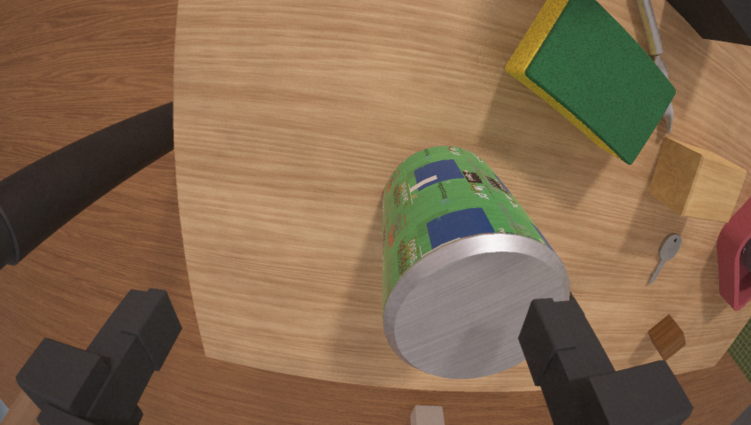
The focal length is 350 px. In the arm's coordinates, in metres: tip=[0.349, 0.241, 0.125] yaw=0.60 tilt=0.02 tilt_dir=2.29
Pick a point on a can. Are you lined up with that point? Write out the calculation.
Can: pixel (460, 266)
Going straight down, the gripper lands at: (363, 165)
Error right in the image ≈ 0.036 m
Error up in the image ≈ 0.005 m (measured parallel to the ground, though from here the point appears below the landing spot)
Image right, in the arm's axes = (cos(yaw), sin(yaw)) = (cos(0.60), sin(0.60)) = (0.825, 0.565)
Image up, in the arm's axes = (-sin(yaw), cos(yaw)) = (-0.565, 0.825)
Move = error right · image right + error up · image up = 0.036 · (0.825, 0.565) + 0.005 · (-0.565, 0.825) = (0.027, 0.024) m
Goal = tip + move = (0.349, 0.241) + (0.027, 0.024) = (0.376, 0.265) m
Distance to move = √(0.027² + 0.024²) = 0.036 m
Lined up (within 0.02 m)? 0.036 ≥ 0.02, so no
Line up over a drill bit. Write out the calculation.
Drill bit: pixel (654, 48)
Going straight down, the gripper lands at: (363, 165)
Error right in the image ≈ 0.185 m
Error up in the image ≈ 0.093 m
Image right, in the arm's axes = (cos(yaw), sin(yaw)) = (cos(0.60), sin(0.60)) = (0.825, 0.565)
Image up, in the arm's axes = (-sin(yaw), cos(yaw)) = (-0.565, 0.825)
Move = error right · image right + error up · image up = 0.185 · (0.825, 0.565) + 0.093 · (-0.565, 0.825) = (0.100, 0.181) m
Goal = tip + move = (0.349, 0.241) + (0.100, 0.181) = (0.449, 0.422) m
Distance to move = √(0.100² + 0.181²) = 0.207 m
Lined up before the move (within 0.02 m)? 0.207 ≥ 0.02, so no
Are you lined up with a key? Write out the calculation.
Key: pixel (666, 252)
Going straight down, the gripper lands at: (363, 165)
Error right in the image ≈ 0.260 m
Error up in the image ≈ -0.064 m
Image right, in the arm's axes = (cos(yaw), sin(yaw)) = (cos(0.60), sin(0.60)) = (0.825, 0.565)
Image up, in the arm's axes = (-sin(yaw), cos(yaw)) = (-0.565, 0.825)
Move = error right · image right + error up · image up = 0.260 · (0.825, 0.565) + (-0.064) · (-0.565, 0.825) = (0.251, 0.094) m
Goal = tip + move = (0.349, 0.241) + (0.251, 0.094) = (0.600, 0.335) m
Distance to move = √(0.251² + 0.094²) = 0.268 m
Lined up (within 0.02 m)? 0.268 ≥ 0.02, so no
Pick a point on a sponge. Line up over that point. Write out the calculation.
Sponge: pixel (593, 75)
Going straight down, the gripper lands at: (363, 165)
Error right in the image ≈ 0.118 m
Error up in the image ≈ 0.067 m
Image right, in the arm's axes = (cos(yaw), sin(yaw)) = (cos(0.60), sin(0.60)) = (0.825, 0.565)
Image up, in the arm's axes = (-sin(yaw), cos(yaw)) = (-0.565, 0.825)
Move = error right · image right + error up · image up = 0.118 · (0.825, 0.565) + 0.067 · (-0.565, 0.825) = (0.059, 0.122) m
Goal = tip + move = (0.349, 0.241) + (0.059, 0.122) = (0.408, 0.363) m
Distance to move = √(0.059² + 0.122²) = 0.136 m
Lined up before the move (within 0.02 m)? 0.136 ≥ 0.02, so no
